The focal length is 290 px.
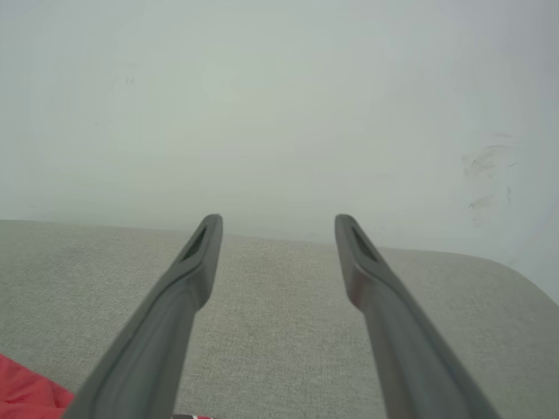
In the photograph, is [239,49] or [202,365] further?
[239,49]

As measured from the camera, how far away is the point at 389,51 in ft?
1.683

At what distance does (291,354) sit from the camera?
0.276m

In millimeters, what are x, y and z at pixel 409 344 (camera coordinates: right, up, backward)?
(28, -30, -62)

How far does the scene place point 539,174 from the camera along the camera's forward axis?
0.569 metres

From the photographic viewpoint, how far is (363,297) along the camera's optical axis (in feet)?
0.263

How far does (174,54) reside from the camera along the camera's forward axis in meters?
0.559

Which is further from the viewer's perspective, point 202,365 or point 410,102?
point 410,102

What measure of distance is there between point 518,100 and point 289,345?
60.1cm

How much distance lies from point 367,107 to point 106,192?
65.6cm

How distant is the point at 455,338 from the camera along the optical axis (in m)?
0.302

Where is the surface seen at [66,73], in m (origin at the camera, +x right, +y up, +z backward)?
(-0.472, 0.301, -0.602)

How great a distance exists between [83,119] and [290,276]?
613mm

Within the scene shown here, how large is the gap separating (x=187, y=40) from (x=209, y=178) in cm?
28.4

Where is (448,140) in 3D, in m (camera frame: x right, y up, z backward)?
(0.337, 0.138, -0.566)

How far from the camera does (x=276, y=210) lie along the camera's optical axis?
67.2cm

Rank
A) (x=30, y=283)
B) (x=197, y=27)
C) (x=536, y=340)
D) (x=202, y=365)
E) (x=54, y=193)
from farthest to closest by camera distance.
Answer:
(x=54, y=193) → (x=197, y=27) → (x=30, y=283) → (x=536, y=340) → (x=202, y=365)

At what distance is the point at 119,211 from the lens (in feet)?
2.412

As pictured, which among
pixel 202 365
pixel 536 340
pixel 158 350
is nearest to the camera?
pixel 158 350

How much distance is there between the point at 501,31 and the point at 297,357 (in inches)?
24.35

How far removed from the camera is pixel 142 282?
0.367 meters

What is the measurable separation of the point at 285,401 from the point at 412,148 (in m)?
0.520

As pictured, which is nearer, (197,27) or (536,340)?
(536,340)
